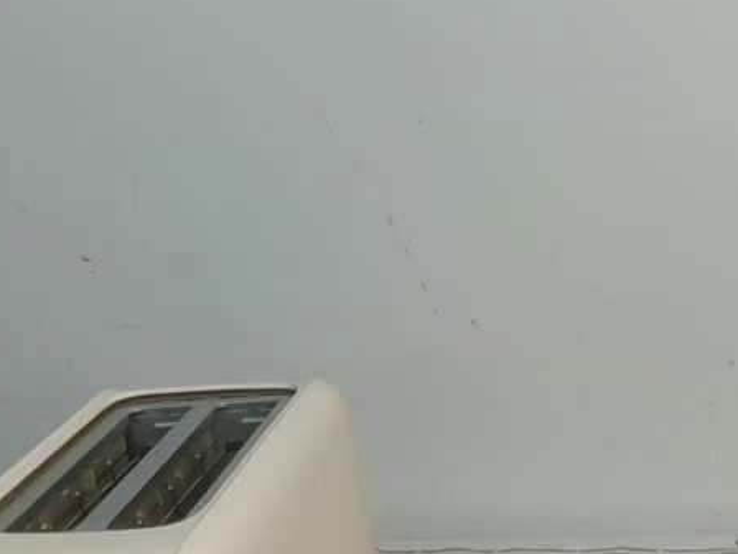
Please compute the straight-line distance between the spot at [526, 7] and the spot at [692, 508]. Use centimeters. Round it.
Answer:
Approximately 30 centimeters.
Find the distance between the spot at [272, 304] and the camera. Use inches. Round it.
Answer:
Approximately 35 inches.
